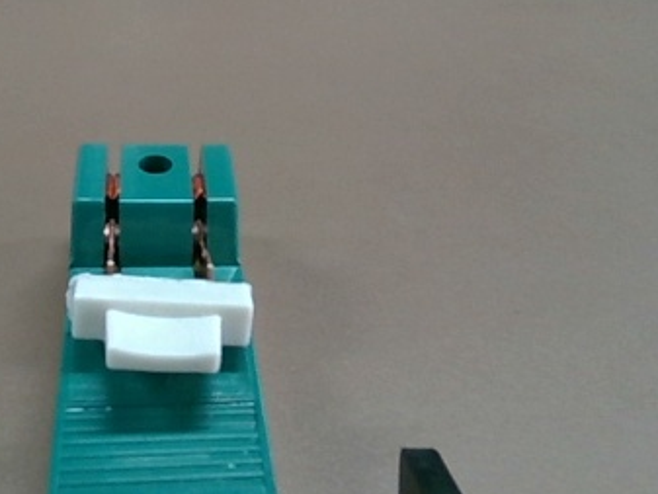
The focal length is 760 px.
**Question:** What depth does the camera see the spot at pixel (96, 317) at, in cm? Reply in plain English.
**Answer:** The spot at pixel (96, 317) sits about 14.8cm away.

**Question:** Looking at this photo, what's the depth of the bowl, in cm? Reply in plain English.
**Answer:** I can't spot any bowl.

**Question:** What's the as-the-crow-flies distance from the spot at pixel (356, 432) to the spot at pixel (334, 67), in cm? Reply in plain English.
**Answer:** Approximately 20.6cm.

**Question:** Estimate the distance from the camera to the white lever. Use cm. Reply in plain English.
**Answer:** About 14.8cm from the camera.

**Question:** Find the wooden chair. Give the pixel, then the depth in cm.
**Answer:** I don't see the wooden chair anywhere in the frame.

